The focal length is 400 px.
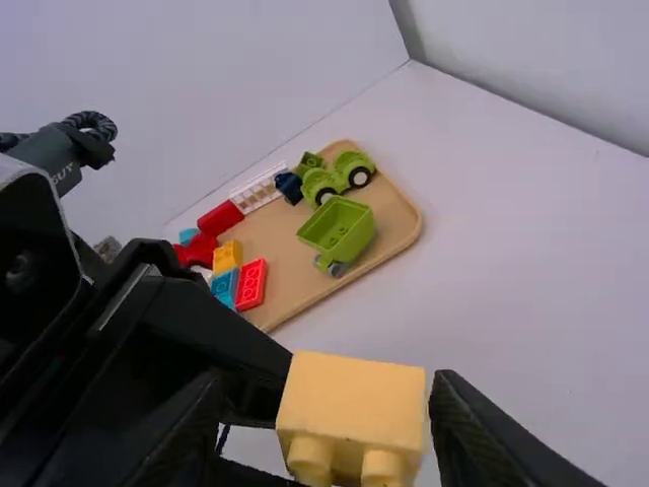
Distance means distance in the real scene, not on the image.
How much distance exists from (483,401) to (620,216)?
1.049ft

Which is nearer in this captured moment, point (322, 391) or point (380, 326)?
point (322, 391)

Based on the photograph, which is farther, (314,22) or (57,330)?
(314,22)

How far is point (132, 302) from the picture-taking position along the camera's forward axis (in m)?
0.123

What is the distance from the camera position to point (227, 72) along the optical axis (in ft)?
2.060

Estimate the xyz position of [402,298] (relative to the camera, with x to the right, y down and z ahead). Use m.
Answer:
(0.069, 0.046, 0.363)

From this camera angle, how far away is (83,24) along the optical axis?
0.542m

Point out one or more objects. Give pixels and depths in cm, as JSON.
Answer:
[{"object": "block", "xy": [352, 401], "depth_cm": 8.9}]

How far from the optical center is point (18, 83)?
0.560 meters

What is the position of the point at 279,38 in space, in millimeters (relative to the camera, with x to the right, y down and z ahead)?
(-73, -330, 620)

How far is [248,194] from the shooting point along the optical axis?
58.1 centimetres

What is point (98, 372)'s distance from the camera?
10.4cm

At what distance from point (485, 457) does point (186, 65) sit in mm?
671

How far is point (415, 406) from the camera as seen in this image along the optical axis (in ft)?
0.288

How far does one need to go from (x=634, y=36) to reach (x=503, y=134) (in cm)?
14.5

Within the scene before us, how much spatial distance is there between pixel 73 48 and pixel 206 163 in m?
0.245

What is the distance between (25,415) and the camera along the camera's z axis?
9.9 centimetres
